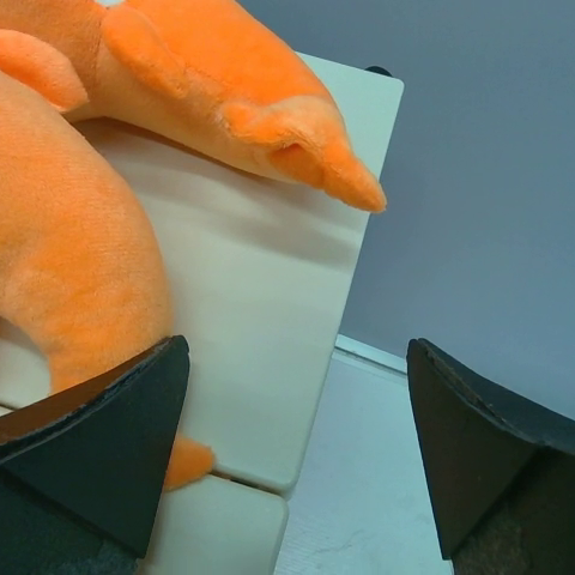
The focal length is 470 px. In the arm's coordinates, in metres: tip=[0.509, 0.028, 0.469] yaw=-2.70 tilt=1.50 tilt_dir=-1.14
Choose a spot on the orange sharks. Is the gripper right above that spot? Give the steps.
Orange sharks: at (31, 240)
Going straight down, the gripper lands at: (292, 369)
Error right in the image ≈ -0.073 m
Error up in the image ≈ 0.005 m
Image right, in the arm's axes = (cos(yaw), sin(yaw)) = (cos(-2.70), sin(-2.70)) = (-0.904, -0.427)
Image up, in the arm's axes = (-sin(yaw), cos(yaw)) = (0.427, -0.904)
Move = error right · image right + error up · image up = -0.073 · (-0.904, -0.427) + 0.005 · (0.427, -0.904) = (0.068, 0.027) m
New position = tip + move = (0.509, 0.028) + (0.068, 0.027) = (0.577, 0.055) m
Length of the move = √(0.068² + 0.027²) = 0.073 m
Lined up (within 0.02 m)? 0.073 ≥ 0.02, so no
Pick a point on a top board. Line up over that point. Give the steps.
Top board: at (258, 300)
Going straight down, the gripper lands at: (292, 369)
Error right in the image ≈ -0.015 m
Error up in the image ≈ 0.027 m
Image right, in the arm's axes = (cos(yaw), sin(yaw)) = (cos(-2.70), sin(-2.70)) = (-0.904, -0.427)
Image up, in the arm's axes = (-sin(yaw), cos(yaw)) = (0.427, -0.904)
Move = error right · image right + error up · image up = -0.015 · (-0.904, -0.427) + 0.027 · (0.427, -0.904) = (0.025, -0.018) m
New position = tip + move = (0.509, 0.028) + (0.025, -0.018) = (0.534, 0.010) m
Length of the move = √(0.025² + (-0.018)²) = 0.031 m
Already lined up (within 0.02 m)? 0.031 ≥ 0.02, so no
